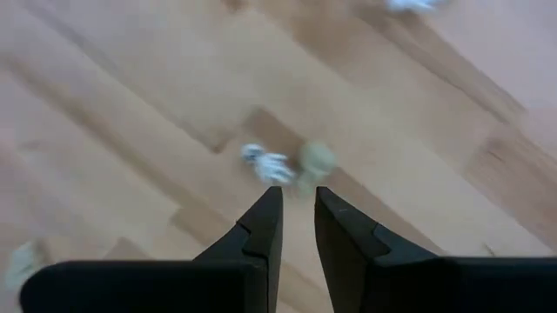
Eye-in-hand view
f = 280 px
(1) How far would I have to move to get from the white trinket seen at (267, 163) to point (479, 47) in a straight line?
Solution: 147mm
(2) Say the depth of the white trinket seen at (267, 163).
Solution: 184mm
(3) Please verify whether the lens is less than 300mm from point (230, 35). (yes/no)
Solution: Yes
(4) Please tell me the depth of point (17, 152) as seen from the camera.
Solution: 198mm
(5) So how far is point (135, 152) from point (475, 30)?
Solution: 229mm
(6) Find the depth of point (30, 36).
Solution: 189mm
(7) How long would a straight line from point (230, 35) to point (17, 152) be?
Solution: 171mm
